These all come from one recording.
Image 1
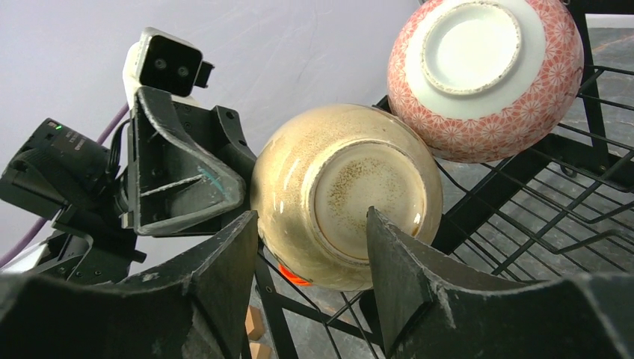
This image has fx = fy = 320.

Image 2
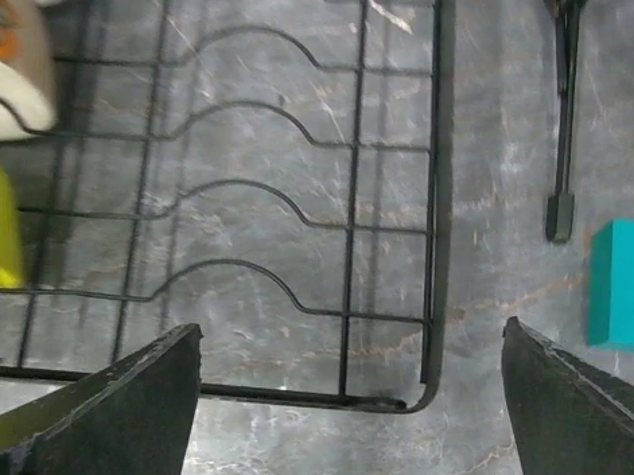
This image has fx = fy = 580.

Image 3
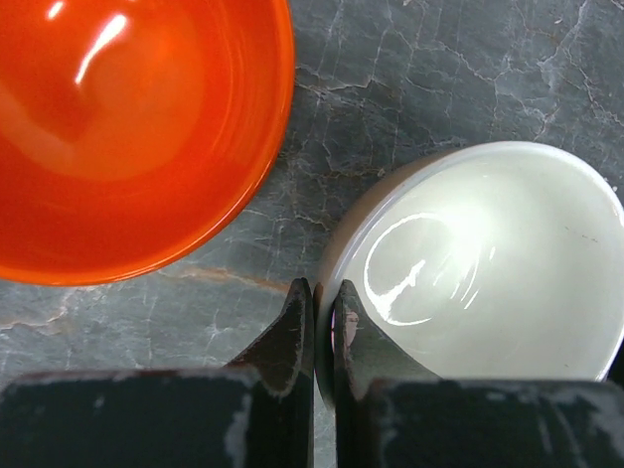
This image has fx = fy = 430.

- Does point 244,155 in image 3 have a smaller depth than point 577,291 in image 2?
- yes
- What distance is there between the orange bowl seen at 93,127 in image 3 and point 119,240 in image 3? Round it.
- 2 in
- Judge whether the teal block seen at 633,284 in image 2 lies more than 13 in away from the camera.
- no
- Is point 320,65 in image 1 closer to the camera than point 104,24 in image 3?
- no
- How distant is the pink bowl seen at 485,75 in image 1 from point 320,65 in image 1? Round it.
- 21 in
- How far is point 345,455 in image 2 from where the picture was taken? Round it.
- 9 in
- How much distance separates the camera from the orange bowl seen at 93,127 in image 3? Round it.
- 6 in
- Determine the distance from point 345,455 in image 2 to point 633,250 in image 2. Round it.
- 6 in
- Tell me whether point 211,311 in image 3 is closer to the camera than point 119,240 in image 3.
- no
